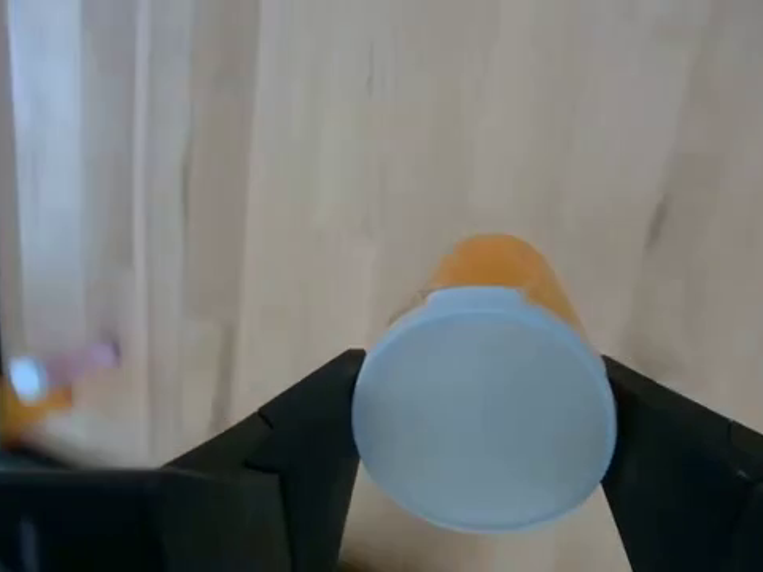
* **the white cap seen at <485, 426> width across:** 4 centimetres.
